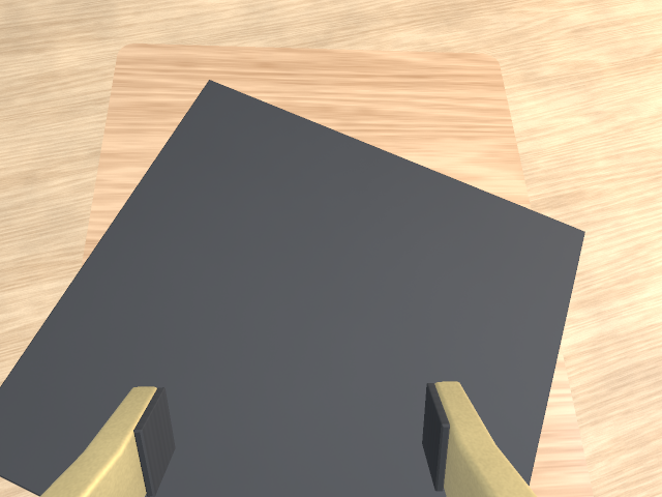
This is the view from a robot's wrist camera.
Question: camera distance: the spot at (183, 36) less than the box @ (296, 315)? Return a boolean.
Answer: false

Question: What's the 3D distance the box @ (296, 315) to the spot at (654, 383) in centimeters? Just the number.
Answer: 21.6

Question: how about the spot at (319, 49), is it farther than 50 cm from the camera
Return a boolean.
Answer: false

